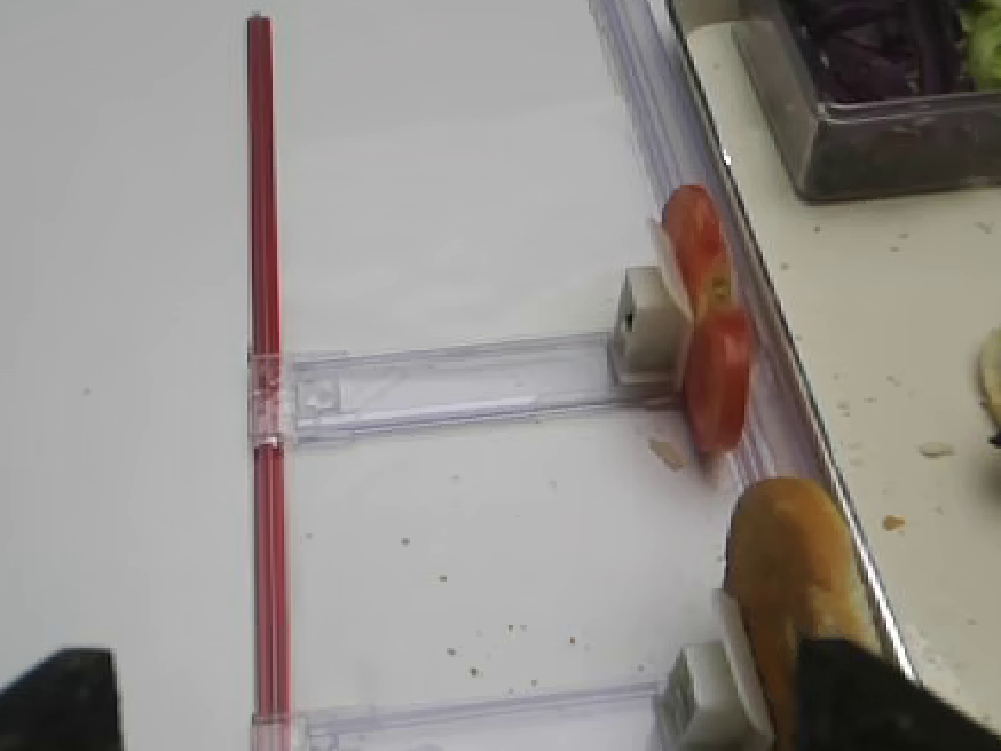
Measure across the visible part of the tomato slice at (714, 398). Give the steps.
Actual size ≈ 4.7 cm
Edge pixels: (711, 454), (721, 308)
Size in pixels = √((721 − 711)² + (454 − 308)²) = 146 px
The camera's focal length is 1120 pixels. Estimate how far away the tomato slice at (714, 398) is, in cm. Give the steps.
Depth = focal length × actual size ÷ size in pixels = 1120 × 4.7 ÷ 146 = 36.1 cm
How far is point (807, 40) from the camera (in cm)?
46.5
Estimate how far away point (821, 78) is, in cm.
46.0
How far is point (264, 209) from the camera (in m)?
0.460
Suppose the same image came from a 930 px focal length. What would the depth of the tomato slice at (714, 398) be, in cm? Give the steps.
Depth = focal length × actual size ÷ size in pixels = 930 × 4.7 ÷ 146 = 29.9 cm
